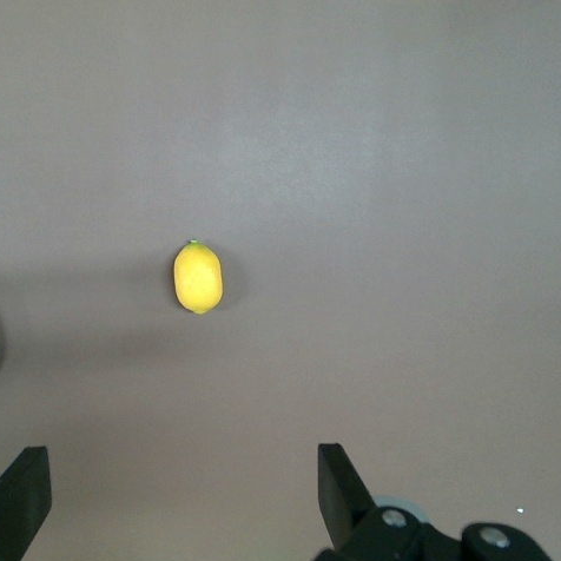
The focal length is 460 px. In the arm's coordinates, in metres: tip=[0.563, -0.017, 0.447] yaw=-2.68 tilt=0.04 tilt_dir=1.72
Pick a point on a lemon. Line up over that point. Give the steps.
Lemon: at (197, 271)
Spot straight below the gripper: (206, 286)
Error right in the picture ≈ -0.010 m
Error up in the picture ≈ 0.017 m
Picture right, in the arm's axes = (cos(yaw), sin(yaw)) = (cos(-2.68), sin(-2.68)) = (-0.895, -0.445)
Picture up, in the arm's axes = (-sin(yaw), cos(yaw)) = (0.445, -0.895)
Move = error right × picture right + error up × picture up = -0.010 × (-0.895, -0.445) + 0.017 × (0.445, -0.895) = (0.017, -0.011) m
Target = tip + move = (0.563, -0.017) + (0.017, -0.011) = (0.580, -0.028) m
Distance to move = √(0.017² + (-0.011)²) = 0.02025 m
Lined up already (within 0.02 m)? 0.02025 ≥ 0.02, so no
